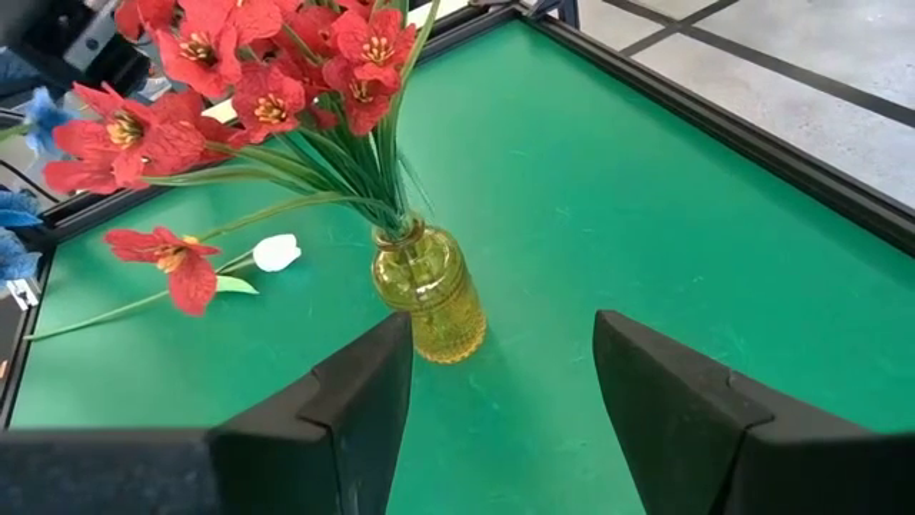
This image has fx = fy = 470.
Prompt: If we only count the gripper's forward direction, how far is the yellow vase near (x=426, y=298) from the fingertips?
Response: approx. 171 mm

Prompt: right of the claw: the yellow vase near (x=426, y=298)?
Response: no

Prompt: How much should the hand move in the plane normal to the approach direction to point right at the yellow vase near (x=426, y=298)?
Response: left: 31 mm / down: 71 mm

